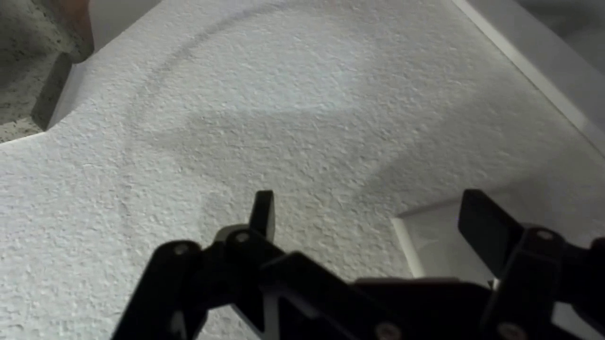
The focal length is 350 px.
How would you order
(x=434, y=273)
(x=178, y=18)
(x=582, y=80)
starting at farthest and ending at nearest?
1. (x=178, y=18)
2. (x=582, y=80)
3. (x=434, y=273)

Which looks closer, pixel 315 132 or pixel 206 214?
pixel 206 214

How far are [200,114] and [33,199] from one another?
5.37 inches

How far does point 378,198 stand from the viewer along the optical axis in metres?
0.208

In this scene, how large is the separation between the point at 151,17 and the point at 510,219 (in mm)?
434

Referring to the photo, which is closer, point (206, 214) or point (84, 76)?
point (206, 214)

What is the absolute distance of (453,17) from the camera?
30.9 centimetres

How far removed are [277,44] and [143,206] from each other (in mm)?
192

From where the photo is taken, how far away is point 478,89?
0.249 meters

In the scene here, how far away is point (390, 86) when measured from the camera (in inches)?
10.49

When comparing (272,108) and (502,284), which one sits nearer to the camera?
(502,284)

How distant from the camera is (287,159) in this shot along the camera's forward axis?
239mm

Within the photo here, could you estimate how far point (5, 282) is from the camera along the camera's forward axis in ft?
0.707

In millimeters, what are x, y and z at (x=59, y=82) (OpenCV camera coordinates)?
(-243, -87, 343)

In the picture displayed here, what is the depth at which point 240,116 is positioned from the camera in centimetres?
27.4

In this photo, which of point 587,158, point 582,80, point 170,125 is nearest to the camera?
point 587,158

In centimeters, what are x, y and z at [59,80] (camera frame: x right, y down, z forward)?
(-24.4, -9.0, 34.5)

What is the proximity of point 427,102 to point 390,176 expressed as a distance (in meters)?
0.072

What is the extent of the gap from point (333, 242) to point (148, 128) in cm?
18.7

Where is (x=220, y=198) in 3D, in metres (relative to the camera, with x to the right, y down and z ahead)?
(-0.055, 0.018, 0.228)

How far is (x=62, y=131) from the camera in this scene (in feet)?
0.996

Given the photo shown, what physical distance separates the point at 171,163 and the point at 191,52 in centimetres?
14.8

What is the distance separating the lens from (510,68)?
0.842ft
